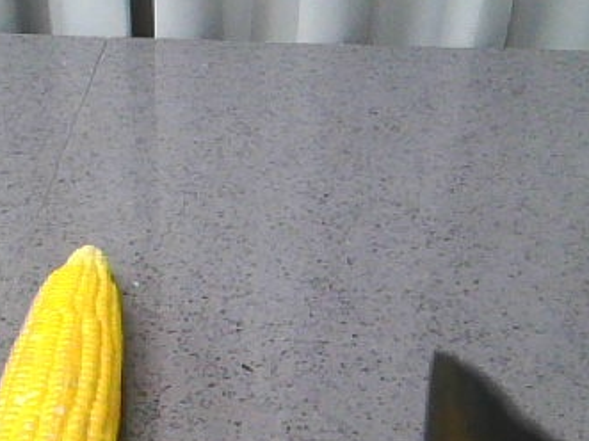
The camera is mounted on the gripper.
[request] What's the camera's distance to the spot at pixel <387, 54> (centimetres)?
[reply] 68.9 cm
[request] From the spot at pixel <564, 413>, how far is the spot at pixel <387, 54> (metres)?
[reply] 0.362 m
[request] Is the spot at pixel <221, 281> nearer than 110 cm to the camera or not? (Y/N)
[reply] Y
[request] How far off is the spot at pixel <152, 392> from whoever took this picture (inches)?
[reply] 15.3 in
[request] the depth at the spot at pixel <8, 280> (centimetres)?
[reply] 44.0 cm
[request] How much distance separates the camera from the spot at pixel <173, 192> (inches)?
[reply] 20.3 in
